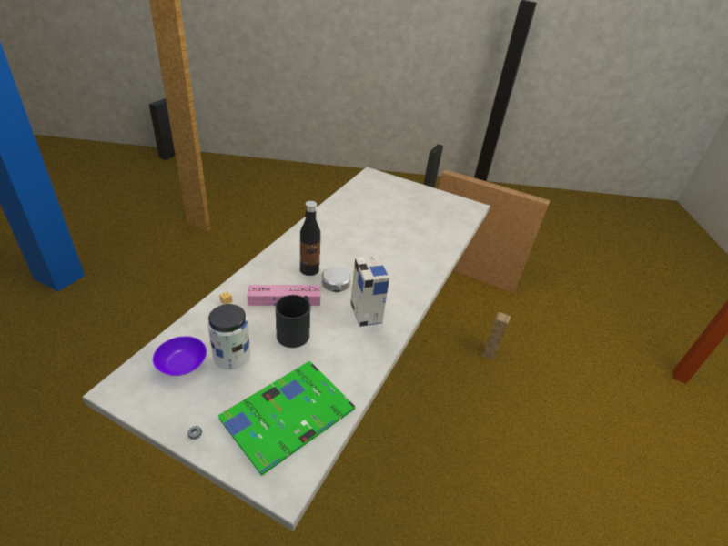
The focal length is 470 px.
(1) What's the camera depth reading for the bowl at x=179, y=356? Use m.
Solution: 1.12 metres or so.
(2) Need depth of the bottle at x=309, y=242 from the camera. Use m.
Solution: Maybe 1.33 metres.
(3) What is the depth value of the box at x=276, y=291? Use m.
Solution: 1.29 metres or so.
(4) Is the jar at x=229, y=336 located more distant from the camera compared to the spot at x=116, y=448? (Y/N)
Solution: N
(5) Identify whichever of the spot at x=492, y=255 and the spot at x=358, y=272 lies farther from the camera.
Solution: That would be the spot at x=492, y=255.
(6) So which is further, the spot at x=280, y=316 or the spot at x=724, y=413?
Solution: The spot at x=724, y=413, by depth.
